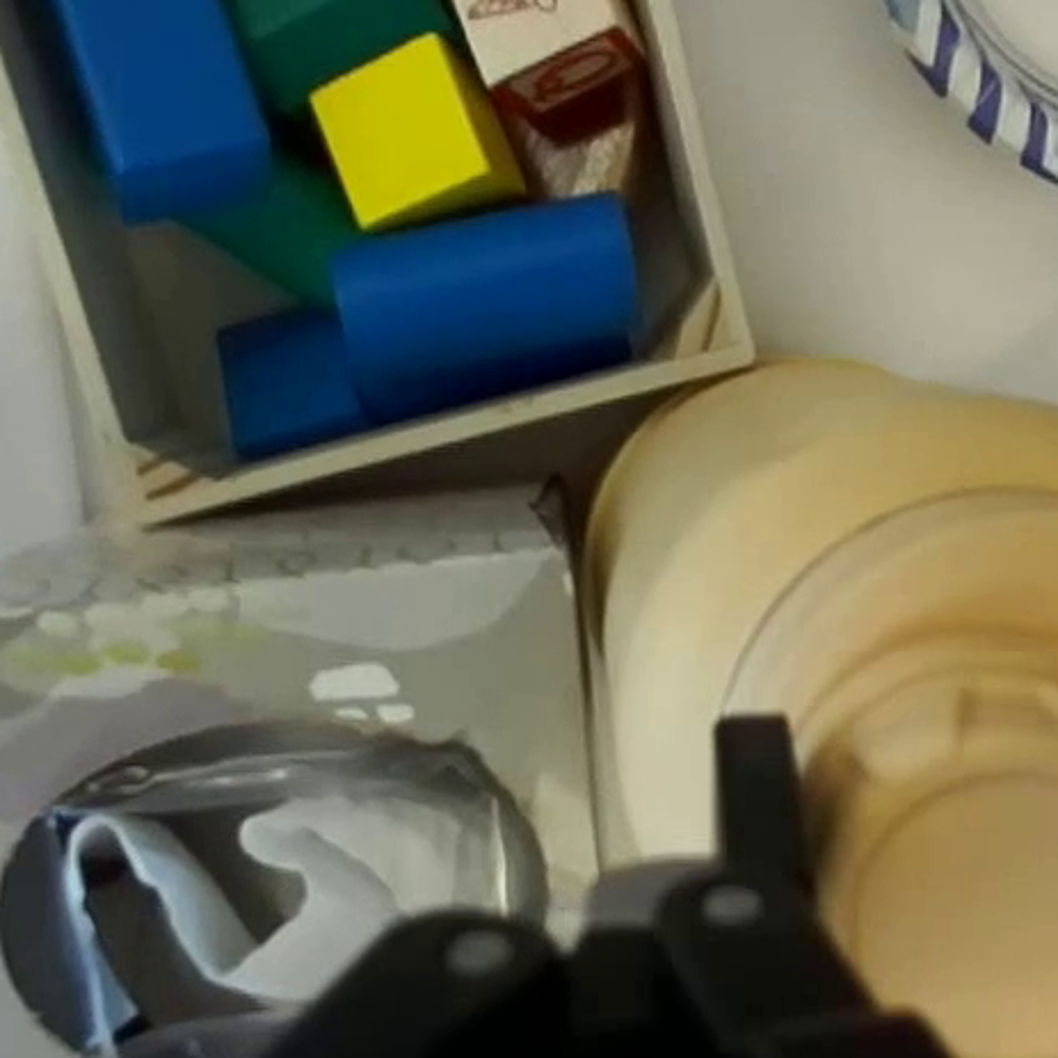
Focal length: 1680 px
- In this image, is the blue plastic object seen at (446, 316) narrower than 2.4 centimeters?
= no
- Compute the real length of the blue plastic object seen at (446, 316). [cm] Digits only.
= 6.0
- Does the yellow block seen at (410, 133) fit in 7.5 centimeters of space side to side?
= yes
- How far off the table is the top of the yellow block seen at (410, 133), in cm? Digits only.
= 5.9
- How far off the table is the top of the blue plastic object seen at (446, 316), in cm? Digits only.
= 6.4
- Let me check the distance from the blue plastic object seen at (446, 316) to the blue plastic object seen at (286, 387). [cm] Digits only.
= 5.1
